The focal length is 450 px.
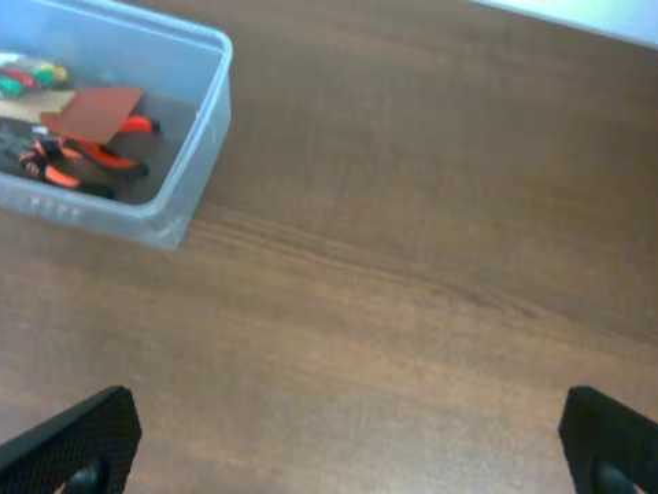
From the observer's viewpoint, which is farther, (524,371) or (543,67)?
(543,67)

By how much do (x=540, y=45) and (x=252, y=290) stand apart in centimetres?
48.9

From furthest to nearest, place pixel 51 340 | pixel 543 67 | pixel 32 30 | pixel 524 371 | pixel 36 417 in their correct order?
pixel 543 67 → pixel 32 30 → pixel 524 371 → pixel 51 340 → pixel 36 417

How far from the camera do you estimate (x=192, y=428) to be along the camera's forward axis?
0.358 metres

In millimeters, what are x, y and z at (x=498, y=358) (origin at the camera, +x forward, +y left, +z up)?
(402, -156, -102)

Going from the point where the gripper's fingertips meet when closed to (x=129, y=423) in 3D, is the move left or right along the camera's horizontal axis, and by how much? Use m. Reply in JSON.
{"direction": "left", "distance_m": 0.045}

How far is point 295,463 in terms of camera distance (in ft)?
1.163

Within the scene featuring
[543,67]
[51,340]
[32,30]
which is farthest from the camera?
[543,67]

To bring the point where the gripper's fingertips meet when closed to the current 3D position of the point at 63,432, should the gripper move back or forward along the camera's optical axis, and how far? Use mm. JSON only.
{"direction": "back", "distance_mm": 22}

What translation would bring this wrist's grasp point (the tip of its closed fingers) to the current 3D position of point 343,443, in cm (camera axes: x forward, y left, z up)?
(26.8, -0.9, -12.6)

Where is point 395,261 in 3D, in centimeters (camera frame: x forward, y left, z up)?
(43.1, -6.5, -1.4)

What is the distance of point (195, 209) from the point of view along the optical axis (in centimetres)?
43.3

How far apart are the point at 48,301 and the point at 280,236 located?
0.206 meters

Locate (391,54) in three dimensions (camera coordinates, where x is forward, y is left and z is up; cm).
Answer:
(53.7, -7.6, 23.5)

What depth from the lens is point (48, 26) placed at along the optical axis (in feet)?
1.389

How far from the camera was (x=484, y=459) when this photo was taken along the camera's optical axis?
368 millimetres

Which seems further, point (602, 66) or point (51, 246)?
point (602, 66)

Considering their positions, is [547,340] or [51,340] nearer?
[51,340]

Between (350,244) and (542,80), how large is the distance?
342mm

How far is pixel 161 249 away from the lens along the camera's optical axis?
0.413 m

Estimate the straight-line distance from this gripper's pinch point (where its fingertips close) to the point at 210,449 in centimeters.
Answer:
30.3

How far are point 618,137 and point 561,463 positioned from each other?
0.382 metres

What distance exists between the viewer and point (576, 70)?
22.00 inches

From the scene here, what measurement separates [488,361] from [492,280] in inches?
3.14

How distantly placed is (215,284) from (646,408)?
41.1 cm

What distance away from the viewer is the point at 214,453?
352mm

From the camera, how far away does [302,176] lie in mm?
458
